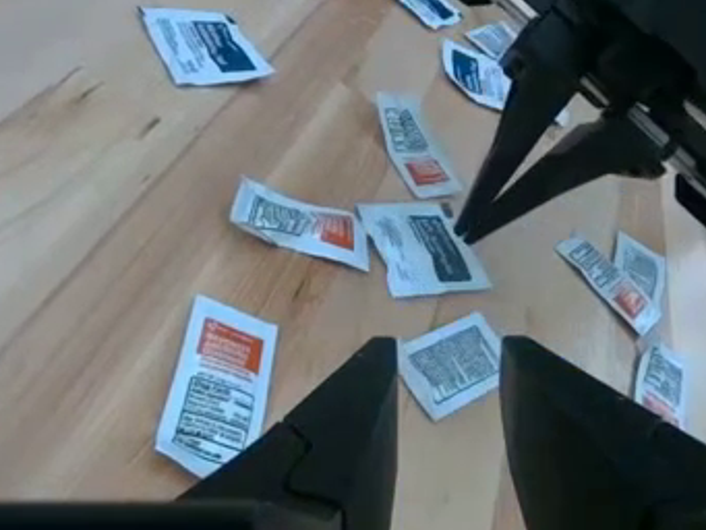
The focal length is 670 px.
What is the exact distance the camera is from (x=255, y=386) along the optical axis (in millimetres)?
222

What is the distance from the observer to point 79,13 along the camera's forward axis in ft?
0.960

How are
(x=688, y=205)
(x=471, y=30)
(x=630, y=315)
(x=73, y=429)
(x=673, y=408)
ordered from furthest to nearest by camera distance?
1. (x=471, y=30)
2. (x=630, y=315)
3. (x=673, y=408)
4. (x=688, y=205)
5. (x=73, y=429)

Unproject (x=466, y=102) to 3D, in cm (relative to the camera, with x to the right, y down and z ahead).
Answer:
(6.9, -9.8, 40.0)

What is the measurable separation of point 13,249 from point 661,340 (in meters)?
0.300

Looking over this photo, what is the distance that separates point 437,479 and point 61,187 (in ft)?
0.541

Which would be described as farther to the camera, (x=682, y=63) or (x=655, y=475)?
(x=682, y=63)

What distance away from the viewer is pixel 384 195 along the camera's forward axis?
312 millimetres

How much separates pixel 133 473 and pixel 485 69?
33.6 centimetres

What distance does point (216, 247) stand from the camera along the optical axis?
25.1 cm

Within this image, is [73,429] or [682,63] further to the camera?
[682,63]

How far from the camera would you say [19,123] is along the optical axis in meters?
0.245

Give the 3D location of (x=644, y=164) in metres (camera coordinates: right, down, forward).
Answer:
(0.108, -0.037, 0.241)

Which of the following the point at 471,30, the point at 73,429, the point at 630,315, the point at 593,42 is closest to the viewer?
the point at 73,429

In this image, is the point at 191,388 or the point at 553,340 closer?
the point at 191,388

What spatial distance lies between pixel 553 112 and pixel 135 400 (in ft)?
0.576

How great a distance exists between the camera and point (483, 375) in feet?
0.889

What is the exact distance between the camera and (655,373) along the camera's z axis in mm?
321

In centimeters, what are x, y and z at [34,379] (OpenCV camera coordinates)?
(-8.9, 3.2, 19.4)

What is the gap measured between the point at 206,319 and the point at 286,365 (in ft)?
0.103

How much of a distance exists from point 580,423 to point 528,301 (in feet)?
0.809

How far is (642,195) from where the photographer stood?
0.433m

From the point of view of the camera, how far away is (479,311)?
294mm
